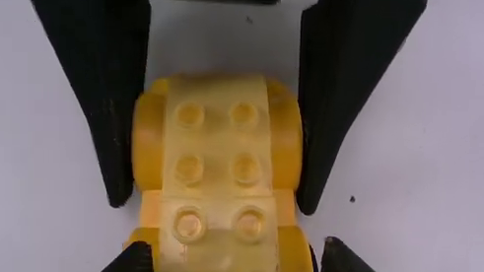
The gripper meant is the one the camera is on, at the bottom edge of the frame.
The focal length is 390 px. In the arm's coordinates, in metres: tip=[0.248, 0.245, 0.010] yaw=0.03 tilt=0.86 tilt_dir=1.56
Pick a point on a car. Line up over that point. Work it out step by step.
Car: pixel (218, 174)
Spot straight below the gripper: (235, 262)
Offset right in the image ~ -0.004 m
Offset up in the image ~ 0.023 m
Image right, in the arm's axes = (cos(yaw), sin(yaw)) = (cos(0.03), sin(0.03)) = (1.000, 0.030)
Image up, in the arm's axes = (-sin(yaw), cos(yaw)) = (-0.030, 1.000)
Move = offset right * image right + offset up * image up = -0.004 * (1.000, 0.030) + 0.023 * (-0.030, 1.000) = (-0.005, 0.023) m
Target = tip + move = (0.248, 0.245) + (-0.005, 0.023) = (0.243, 0.268) m
Length of the move = sqrt((-0.005)**2 + 0.023**2) = 0.024 m
Already lined up (within 0.02 m)? 0.024 >= 0.02, so no
